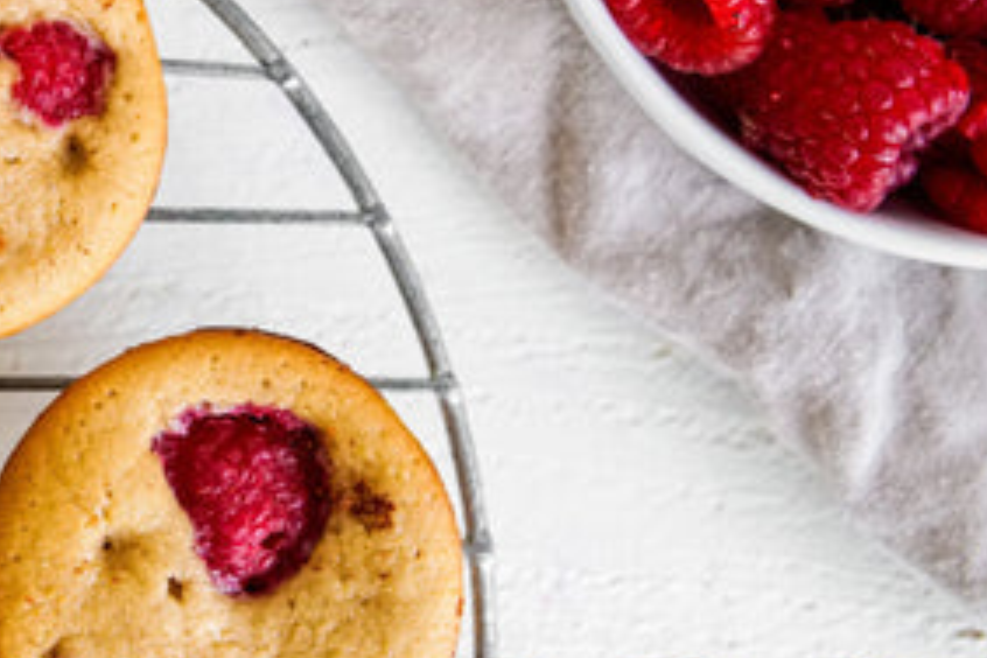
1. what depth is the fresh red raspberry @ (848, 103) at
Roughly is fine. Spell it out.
Thirty-four centimetres
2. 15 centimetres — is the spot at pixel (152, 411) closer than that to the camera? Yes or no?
No
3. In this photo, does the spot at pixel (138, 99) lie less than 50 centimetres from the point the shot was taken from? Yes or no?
Yes
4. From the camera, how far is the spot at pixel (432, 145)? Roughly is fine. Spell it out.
Thirty-nine centimetres
